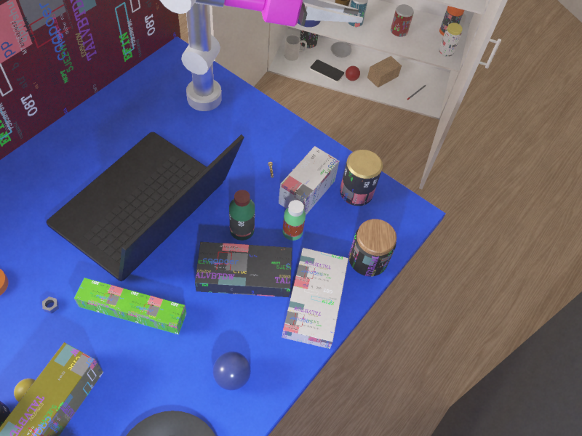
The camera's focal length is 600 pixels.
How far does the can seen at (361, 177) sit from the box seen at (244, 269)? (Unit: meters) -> 0.299 m
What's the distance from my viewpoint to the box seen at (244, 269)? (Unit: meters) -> 1.145 m
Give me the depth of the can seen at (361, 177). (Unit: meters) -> 1.200 m
